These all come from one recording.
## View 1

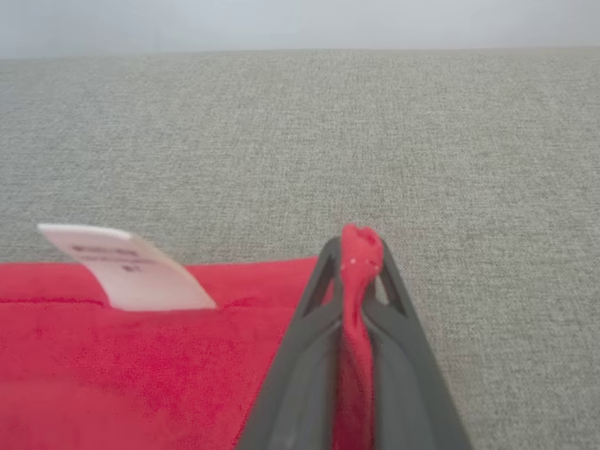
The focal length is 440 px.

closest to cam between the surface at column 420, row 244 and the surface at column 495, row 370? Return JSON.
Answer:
{"estimate": "surface at column 495, row 370"}
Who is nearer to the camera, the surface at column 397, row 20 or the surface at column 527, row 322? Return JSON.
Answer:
{"estimate": "surface at column 527, row 322"}
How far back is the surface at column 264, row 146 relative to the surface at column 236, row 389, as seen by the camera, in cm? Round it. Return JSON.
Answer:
{"estimate_cm": 8}
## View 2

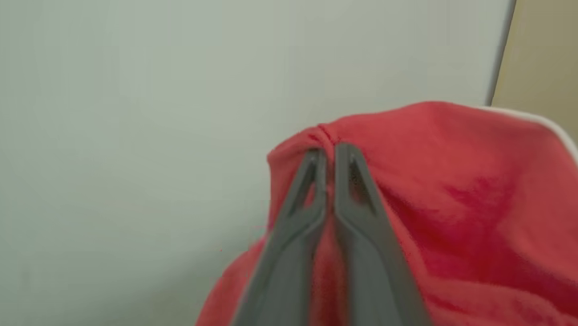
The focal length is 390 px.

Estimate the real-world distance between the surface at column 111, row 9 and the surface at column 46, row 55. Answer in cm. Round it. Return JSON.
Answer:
{"estimate_cm": 8}
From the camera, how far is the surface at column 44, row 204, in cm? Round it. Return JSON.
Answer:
{"estimate_cm": 44}
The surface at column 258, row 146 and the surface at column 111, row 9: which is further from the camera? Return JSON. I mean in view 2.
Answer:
{"estimate": "surface at column 258, row 146"}
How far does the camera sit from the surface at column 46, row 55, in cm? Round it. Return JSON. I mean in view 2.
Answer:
{"estimate_cm": 40}
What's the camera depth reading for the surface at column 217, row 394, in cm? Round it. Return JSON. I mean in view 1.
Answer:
{"estimate_cm": 12}
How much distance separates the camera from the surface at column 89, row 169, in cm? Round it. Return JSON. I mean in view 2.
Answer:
{"estimate_cm": 46}
